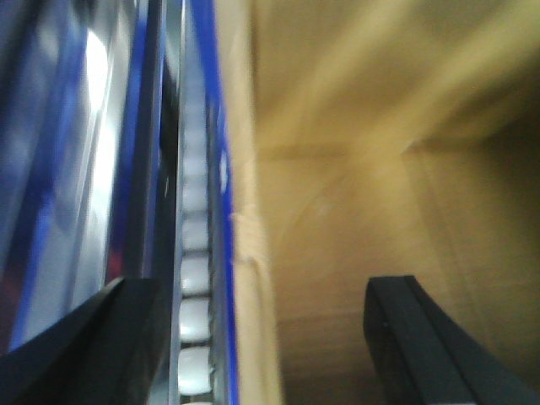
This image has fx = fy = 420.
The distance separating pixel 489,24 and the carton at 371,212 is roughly 16 centimetres.
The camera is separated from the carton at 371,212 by 36 centimetres.
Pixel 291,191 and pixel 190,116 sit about 13 centimetres from each other.
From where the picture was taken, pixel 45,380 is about 7 centimetres away.
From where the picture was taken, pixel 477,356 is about 8 centimetres away.
